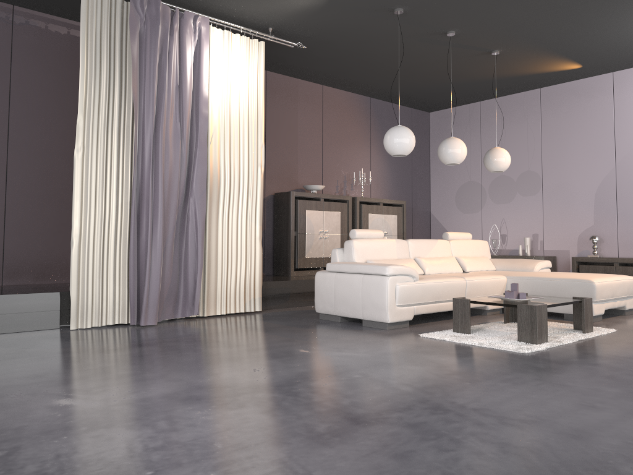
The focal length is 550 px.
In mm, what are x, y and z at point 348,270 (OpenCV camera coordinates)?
(282, 532, 4842)

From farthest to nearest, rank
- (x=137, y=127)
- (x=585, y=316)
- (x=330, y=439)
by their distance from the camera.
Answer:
(x=137, y=127) > (x=585, y=316) > (x=330, y=439)

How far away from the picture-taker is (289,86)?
7512 mm

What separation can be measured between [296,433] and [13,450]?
967mm

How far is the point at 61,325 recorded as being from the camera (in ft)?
14.8

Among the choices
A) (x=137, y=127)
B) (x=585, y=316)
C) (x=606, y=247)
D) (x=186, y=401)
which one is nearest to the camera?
(x=186, y=401)

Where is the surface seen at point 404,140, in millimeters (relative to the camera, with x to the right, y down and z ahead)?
(827, -660, 5138)

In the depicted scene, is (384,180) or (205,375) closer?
(205,375)

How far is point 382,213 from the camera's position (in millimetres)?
8020

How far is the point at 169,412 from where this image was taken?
2285 millimetres

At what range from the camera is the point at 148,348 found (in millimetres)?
3672

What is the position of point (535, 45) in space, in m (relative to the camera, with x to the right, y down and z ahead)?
(2.52, -1.90, 6.30)

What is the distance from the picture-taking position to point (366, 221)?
7790 millimetres

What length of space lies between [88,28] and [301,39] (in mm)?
2361

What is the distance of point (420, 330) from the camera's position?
4502mm

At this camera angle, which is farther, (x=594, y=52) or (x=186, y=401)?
(x=594, y=52)

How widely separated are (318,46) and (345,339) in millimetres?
3670

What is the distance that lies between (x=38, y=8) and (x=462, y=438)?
18.0 ft

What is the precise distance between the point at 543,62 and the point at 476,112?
196 cm

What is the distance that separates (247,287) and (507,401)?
136 inches

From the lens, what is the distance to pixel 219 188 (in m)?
5.39

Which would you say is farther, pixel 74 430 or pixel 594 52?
pixel 594 52

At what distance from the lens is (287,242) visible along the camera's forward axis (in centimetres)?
697
